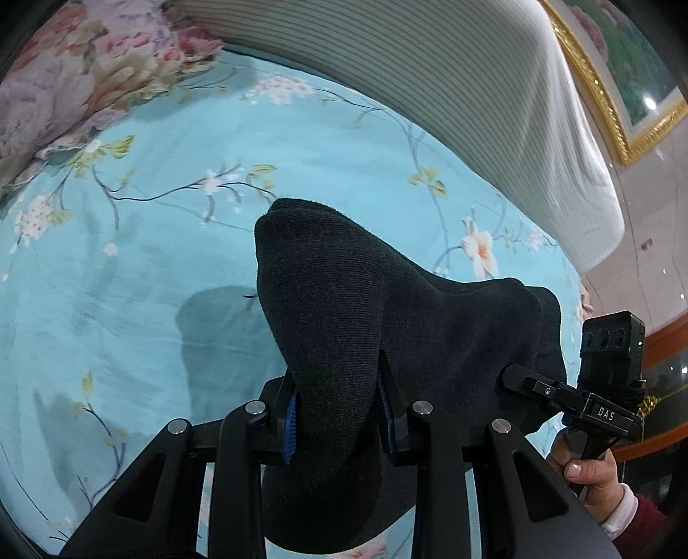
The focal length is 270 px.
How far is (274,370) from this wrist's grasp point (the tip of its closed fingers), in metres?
0.088

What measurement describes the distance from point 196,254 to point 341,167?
0.671ft

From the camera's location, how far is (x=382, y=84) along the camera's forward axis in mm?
317

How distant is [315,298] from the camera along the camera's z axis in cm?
10.4

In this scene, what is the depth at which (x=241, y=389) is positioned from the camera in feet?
0.584

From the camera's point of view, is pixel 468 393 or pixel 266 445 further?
pixel 468 393

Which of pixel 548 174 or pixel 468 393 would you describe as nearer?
pixel 468 393

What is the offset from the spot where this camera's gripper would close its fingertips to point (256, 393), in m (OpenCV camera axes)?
(-0.061, 0.045, 0.052)

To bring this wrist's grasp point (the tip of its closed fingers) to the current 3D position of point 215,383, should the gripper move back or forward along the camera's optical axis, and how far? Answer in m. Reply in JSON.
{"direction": "forward", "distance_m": 0.040}

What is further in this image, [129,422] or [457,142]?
[457,142]

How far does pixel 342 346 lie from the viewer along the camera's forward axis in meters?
0.099

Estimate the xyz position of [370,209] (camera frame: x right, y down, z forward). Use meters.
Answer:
(0.038, -0.095, 0.311)

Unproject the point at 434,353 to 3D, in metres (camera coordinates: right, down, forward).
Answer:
(0.054, 0.037, 0.140)

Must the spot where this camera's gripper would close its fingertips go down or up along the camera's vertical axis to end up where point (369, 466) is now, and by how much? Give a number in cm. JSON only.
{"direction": "down", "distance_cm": 4.4}

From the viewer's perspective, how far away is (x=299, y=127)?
0.916 ft

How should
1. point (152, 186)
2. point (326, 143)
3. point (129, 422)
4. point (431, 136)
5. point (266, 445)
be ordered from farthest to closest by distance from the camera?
1. point (431, 136)
2. point (326, 143)
3. point (152, 186)
4. point (129, 422)
5. point (266, 445)

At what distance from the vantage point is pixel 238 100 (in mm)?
248

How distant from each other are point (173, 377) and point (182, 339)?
0.029m

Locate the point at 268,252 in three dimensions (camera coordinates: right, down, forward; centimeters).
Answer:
(-3.1, -1.5, 11.5)

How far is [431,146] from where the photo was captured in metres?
0.367

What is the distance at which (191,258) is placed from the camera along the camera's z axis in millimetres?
190

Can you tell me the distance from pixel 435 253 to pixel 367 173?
0.138 m

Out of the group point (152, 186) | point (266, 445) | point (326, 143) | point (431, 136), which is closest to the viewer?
point (266, 445)

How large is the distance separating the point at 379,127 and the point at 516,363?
0.340 metres

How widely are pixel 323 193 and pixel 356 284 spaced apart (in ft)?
0.661

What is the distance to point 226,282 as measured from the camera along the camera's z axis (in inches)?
7.86

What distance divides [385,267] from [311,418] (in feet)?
0.242
